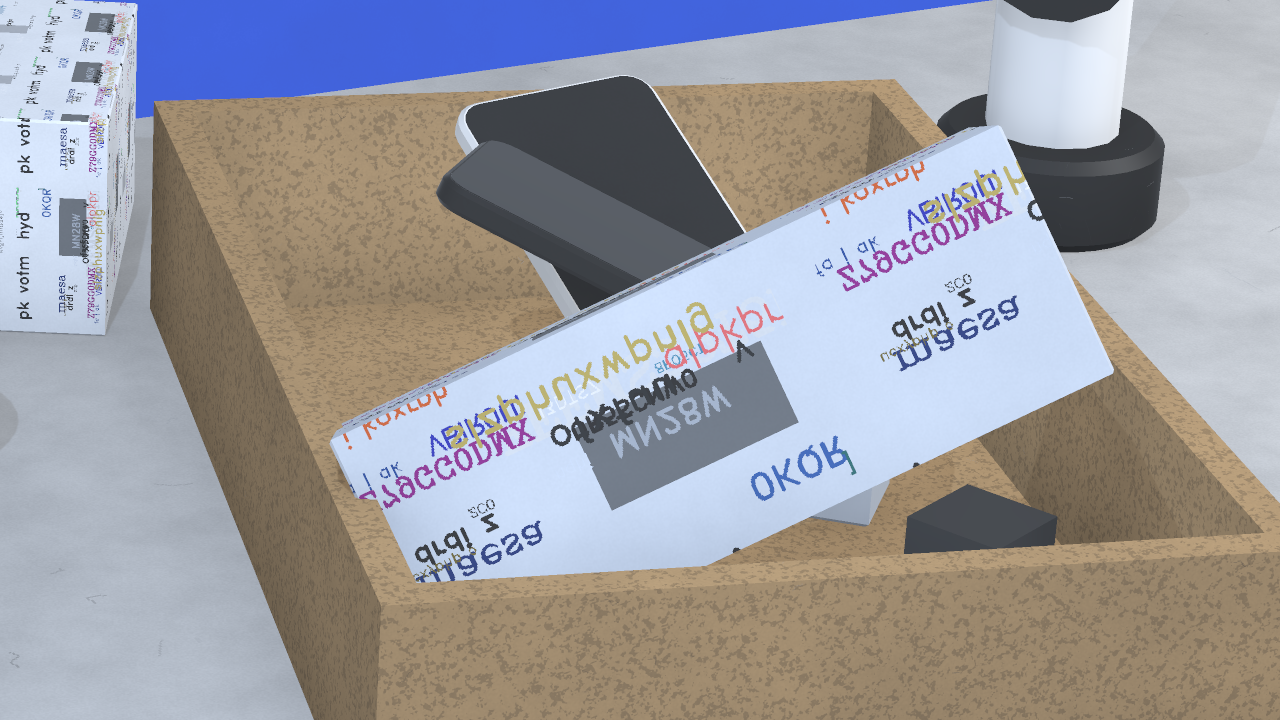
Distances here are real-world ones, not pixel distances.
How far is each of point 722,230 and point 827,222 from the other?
0.20 m

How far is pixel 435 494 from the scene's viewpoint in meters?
1.17

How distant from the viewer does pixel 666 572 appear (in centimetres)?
113.6

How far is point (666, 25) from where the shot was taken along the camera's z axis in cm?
195.9

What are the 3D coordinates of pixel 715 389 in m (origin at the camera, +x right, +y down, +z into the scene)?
(0.020, 0.008, 1.168)

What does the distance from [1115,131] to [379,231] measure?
0.29m

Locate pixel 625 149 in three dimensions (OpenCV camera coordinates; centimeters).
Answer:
(-0.5, -6.7, 137.8)

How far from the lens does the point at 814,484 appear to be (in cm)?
117.0

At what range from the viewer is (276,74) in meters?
1.86

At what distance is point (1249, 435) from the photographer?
56.33 inches

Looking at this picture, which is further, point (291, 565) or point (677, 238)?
point (677, 238)

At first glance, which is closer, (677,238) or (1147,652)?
(1147,652)

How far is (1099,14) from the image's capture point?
5.100 ft

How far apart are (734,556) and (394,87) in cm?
43.2

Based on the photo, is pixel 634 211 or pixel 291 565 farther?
pixel 634 211

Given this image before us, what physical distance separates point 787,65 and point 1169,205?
0.19 m

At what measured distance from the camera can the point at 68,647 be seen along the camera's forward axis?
4.065 feet
